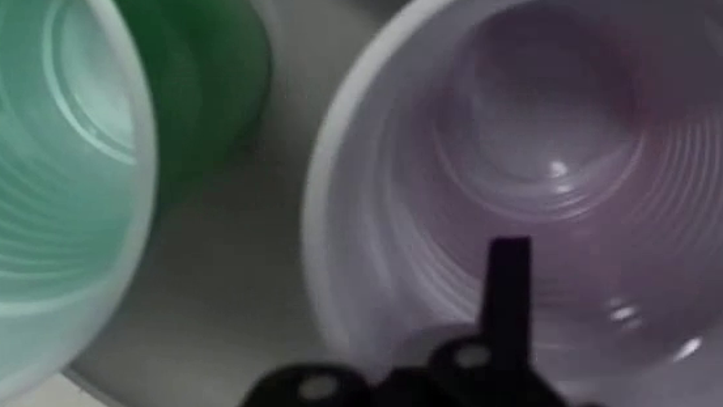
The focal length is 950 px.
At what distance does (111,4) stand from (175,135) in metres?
0.028

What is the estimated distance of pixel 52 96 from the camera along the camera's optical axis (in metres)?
0.273

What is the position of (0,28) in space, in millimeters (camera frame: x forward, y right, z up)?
(251, -85, 43)

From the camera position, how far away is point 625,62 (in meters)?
0.222

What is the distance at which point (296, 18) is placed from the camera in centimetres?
26.3

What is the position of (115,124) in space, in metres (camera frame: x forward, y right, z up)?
(0.276, -0.065, 0.021)

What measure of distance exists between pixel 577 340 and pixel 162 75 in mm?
101

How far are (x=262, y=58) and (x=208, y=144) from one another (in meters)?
0.055

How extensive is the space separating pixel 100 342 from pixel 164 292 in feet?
0.071

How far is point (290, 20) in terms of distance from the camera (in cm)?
26.3

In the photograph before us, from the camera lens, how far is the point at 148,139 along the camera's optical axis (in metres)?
0.149

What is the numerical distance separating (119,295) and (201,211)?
0.124 m

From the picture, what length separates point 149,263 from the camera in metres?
0.283

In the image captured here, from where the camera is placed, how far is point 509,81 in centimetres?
23.4

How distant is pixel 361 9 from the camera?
0.850ft

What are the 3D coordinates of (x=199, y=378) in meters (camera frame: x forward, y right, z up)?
(0.285, -0.044, -0.049)

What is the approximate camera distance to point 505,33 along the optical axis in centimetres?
23.0
